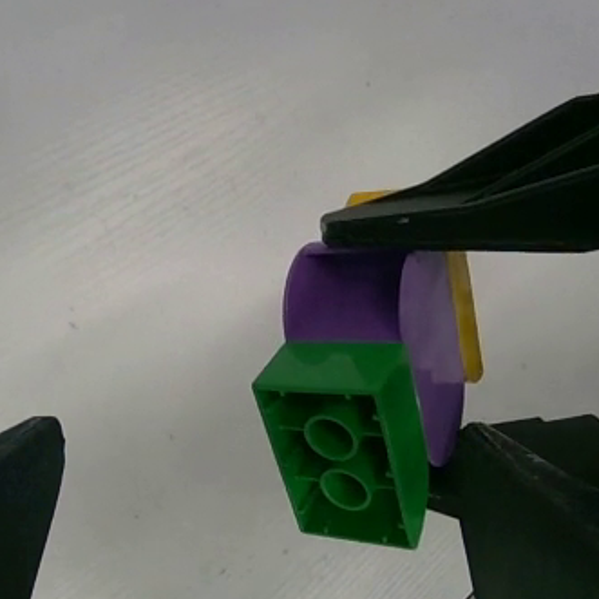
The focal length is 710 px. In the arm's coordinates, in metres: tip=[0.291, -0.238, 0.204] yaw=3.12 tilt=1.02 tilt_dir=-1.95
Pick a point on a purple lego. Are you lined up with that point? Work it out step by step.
Purple lego: pixel (348, 294)
Where the gripper would land if lowered vertically: (58, 408)
Gap right in the image: about 0.029 m
Gap up in the image: about 0.033 m
Image right, in the arm's axes = (cos(yaw), sin(yaw)) = (cos(3.12), sin(3.12)) = (-1.000, 0.022)
Image up, in the arm's axes = (-sin(yaw), cos(yaw)) = (-0.022, -1.000)
Move = gap right * image right + gap up * image up = 0.029 * (-1.000, 0.022) + 0.033 * (-0.022, -1.000) = (-0.030, -0.032) m
Goal = tip + move = (0.291, -0.238) + (-0.030, -0.032) = (0.261, -0.270) m
Distance to move = sqrt((-0.030)^2 + (-0.032)^2) = 0.044 m
Lined up (within 0.02 m)? 0.044 >= 0.02, so no
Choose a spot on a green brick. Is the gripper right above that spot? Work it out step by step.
Green brick: pixel (335, 402)
Where the gripper would land if lowered vertically: (58, 408)
Gap right in the image: about 0.021 m
Gap up in the image: about 0.006 m
Image right, in the arm's axes = (cos(yaw), sin(yaw)) = (cos(3.12), sin(3.12)) = (-1.000, 0.022)
Image up, in the arm's axes = (-sin(yaw), cos(yaw)) = (-0.022, -1.000)
Move = gap right * image right + gap up * image up = 0.021 * (-1.000, 0.022) + 0.006 * (-0.022, -1.000) = (-0.021, -0.006) m
Goal = tip + move = (0.291, -0.238) + (-0.021, -0.006) = (0.270, -0.244) m
Distance to move = sqrt((-0.021)^2 + (-0.006)^2) = 0.022 m
Lined up (within 0.02 m)? 0.022 >= 0.02, so no
